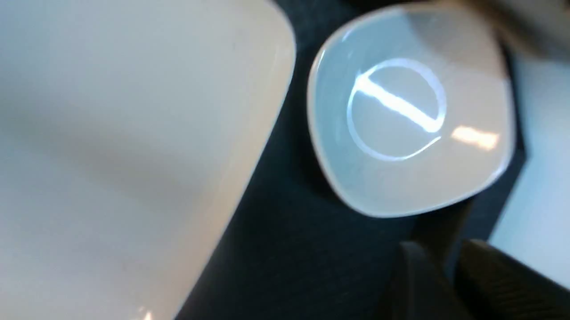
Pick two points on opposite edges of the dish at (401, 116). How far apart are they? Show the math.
Actual span: about 12.7 cm
Opposite edges: (310, 135), (509, 82)
Span in pixels = sqrt((509 - 310)^2 + (135 - 82)^2) = 206 px
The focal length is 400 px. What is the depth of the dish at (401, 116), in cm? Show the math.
Depth = focal length * actual span / span in pixels = 400 * 12.7 / 206 = 24.7 cm
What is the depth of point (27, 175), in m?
0.230
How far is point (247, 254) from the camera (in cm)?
25.8
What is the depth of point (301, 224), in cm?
26.1
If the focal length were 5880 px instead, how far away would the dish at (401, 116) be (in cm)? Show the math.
Depth = focal length * actual span / span in pixels = 5880 * 12.7 / 206 = 362.5 cm
